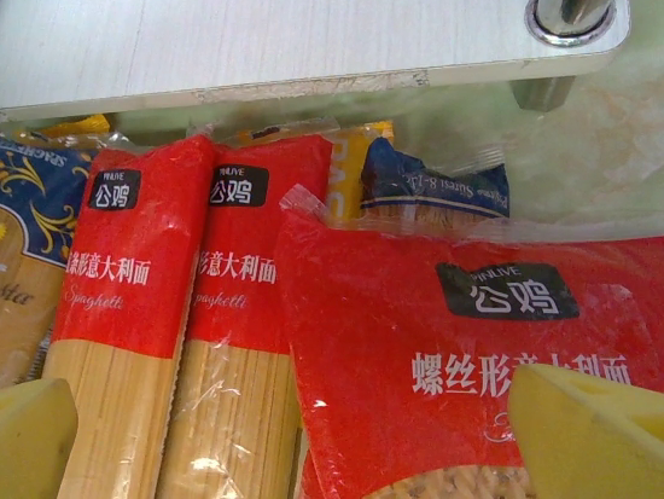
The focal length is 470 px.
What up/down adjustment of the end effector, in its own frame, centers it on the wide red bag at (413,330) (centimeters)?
3.2 centimeters down
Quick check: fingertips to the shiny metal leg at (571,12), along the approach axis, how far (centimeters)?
12.1 centimeters
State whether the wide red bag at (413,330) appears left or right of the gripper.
right
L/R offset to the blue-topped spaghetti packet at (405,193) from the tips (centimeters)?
5.4 centimeters to the right
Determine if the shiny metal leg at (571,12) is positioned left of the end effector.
no
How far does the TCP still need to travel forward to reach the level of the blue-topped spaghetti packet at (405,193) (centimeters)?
12.6 centimeters
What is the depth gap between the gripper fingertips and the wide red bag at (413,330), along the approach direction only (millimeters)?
59 millimeters
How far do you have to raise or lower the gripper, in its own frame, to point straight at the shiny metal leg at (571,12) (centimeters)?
6.6 centimeters up
